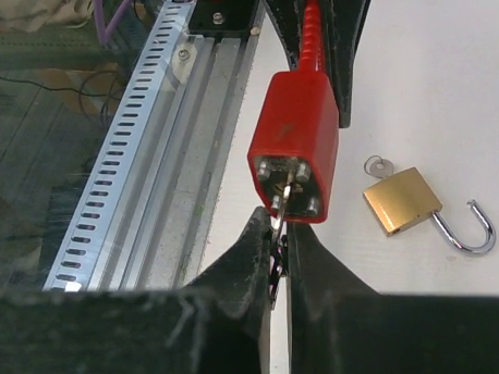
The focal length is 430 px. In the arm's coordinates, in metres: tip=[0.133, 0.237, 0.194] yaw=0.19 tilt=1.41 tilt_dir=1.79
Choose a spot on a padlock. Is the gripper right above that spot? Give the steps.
Padlock: pixel (403, 200)
Where the gripper would land: (280, 218)
Gap right in the image ≈ 0.073 m
Gap up in the image ≈ 0.082 m
Image right, in the arm's axes = (cos(yaw), sin(yaw)) = (cos(0.19), sin(0.19)) = (0.982, 0.189)
Image up, in the arm's axes = (-sin(yaw), cos(yaw)) = (-0.189, 0.982)
Move = gap right * image right + gap up * image up = 0.073 * (0.982, 0.189) + 0.082 * (-0.189, 0.982) = (0.056, 0.094) m
Target = tip + move = (0.133, 0.237) + (0.056, 0.094) = (0.189, 0.331) m
Length of the move = sqrt(0.056^2 + 0.094^2) = 0.109 m
Lined up (within 0.02 m)? 0.109 >= 0.02, so no
